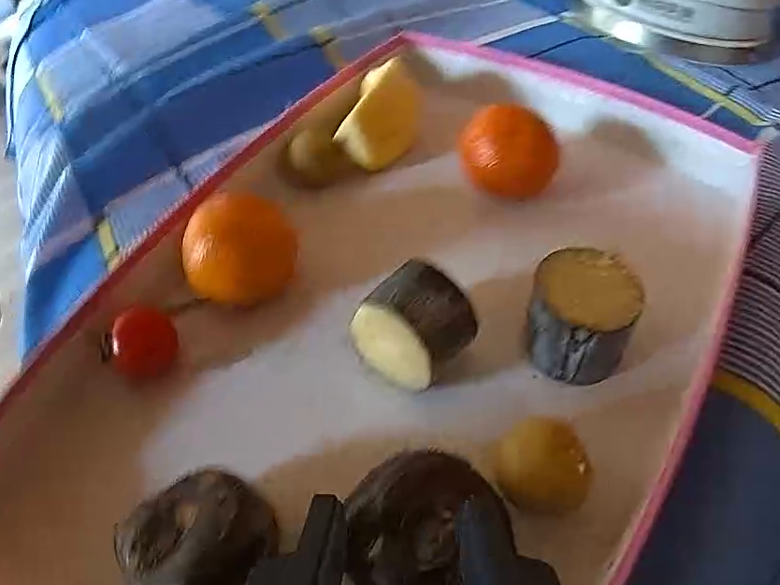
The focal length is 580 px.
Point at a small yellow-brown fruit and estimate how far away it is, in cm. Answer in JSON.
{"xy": [543, 464], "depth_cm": 14.4}
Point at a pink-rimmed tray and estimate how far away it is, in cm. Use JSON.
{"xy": [647, 425], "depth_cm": 16.7}
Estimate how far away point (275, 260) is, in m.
0.19
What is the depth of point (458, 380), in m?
0.18
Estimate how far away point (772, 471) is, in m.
0.14
